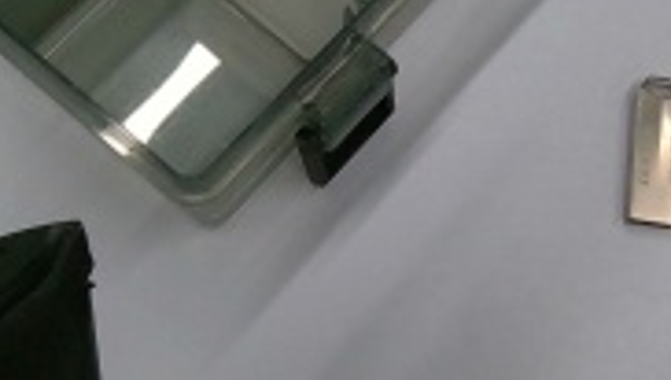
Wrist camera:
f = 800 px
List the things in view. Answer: Clear plastic container, small metal object, dark object
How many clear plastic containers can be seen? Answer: There is one clear plastic container.
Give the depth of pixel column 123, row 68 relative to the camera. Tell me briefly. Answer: Looks like 0.201m.
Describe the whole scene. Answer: A clear, greyish plastic container with a latch on its side sits on a plain pale surface. A small shiny metal object is partly in view at the right edge, and something dark shows at the lower left. The picture is a little blurry.
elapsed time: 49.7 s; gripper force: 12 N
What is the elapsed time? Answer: The elapsed time is 49.7 s.
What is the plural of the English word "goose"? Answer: Geese
